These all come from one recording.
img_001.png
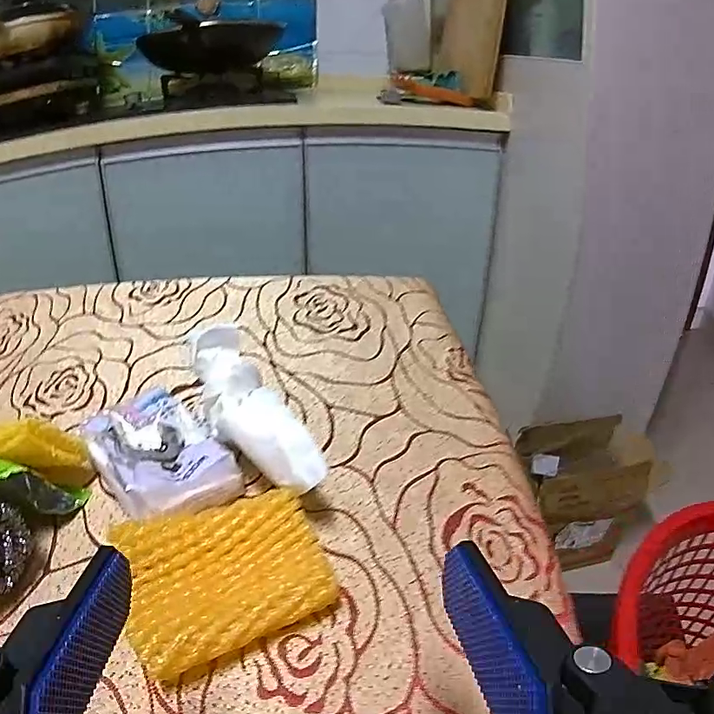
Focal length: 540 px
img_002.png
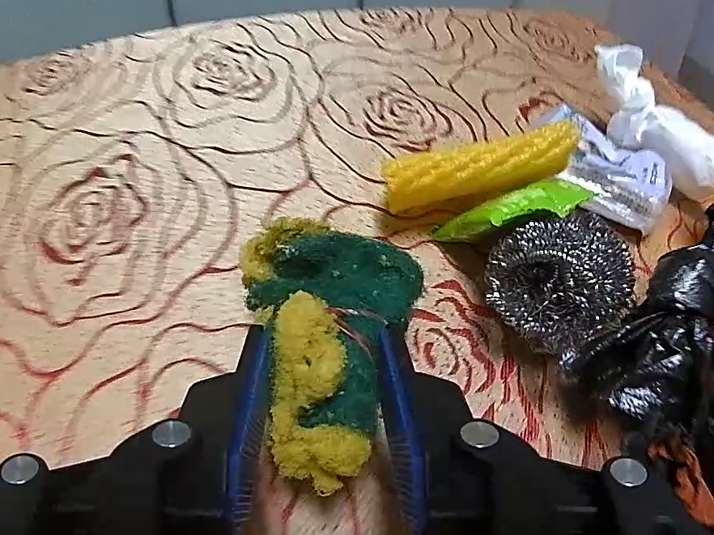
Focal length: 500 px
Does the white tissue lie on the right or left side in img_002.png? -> right
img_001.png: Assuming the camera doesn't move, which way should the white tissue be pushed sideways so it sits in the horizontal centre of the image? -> right
